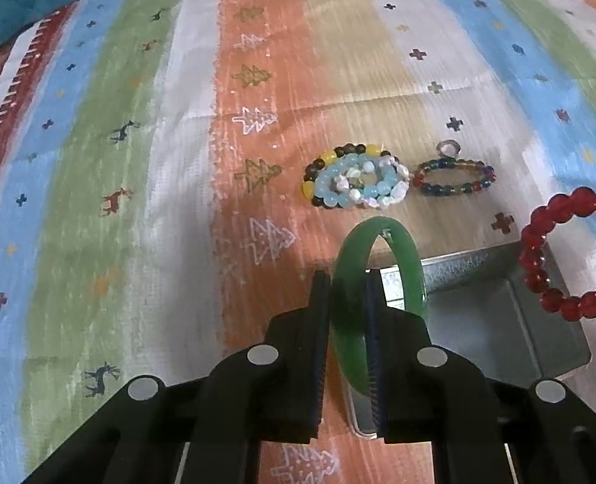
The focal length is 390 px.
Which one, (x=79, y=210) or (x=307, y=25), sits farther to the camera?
(x=307, y=25)

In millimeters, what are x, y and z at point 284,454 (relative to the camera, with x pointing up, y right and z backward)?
(-136, -12, -221)

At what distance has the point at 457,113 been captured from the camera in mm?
343

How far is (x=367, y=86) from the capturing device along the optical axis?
14.60 inches

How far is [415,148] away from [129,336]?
0.288m

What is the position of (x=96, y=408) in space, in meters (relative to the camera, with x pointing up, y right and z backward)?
(-0.127, -0.151, -0.240)

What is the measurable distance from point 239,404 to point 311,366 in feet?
0.064

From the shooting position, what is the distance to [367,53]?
1.295ft

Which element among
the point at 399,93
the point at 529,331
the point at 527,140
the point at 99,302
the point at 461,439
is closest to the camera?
the point at 461,439

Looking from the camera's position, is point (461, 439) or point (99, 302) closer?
point (461, 439)

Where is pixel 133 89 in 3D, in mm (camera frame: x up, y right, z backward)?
(169, -197, -397)

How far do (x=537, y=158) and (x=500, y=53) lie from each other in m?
0.170

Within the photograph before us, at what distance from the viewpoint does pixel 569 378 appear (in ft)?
0.709

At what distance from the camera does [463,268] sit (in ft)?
0.757

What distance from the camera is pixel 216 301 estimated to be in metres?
0.273

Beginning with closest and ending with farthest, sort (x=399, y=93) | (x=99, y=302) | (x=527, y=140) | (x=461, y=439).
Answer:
(x=461, y=439) → (x=99, y=302) → (x=527, y=140) → (x=399, y=93)

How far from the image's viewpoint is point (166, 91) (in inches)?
15.28

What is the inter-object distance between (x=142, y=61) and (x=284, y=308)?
36.4 cm

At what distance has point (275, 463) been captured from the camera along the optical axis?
0.712 feet

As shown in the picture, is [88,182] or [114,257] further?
[88,182]

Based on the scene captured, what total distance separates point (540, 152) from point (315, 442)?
32.3 cm

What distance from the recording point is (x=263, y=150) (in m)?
0.339

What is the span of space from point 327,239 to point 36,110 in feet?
1.404
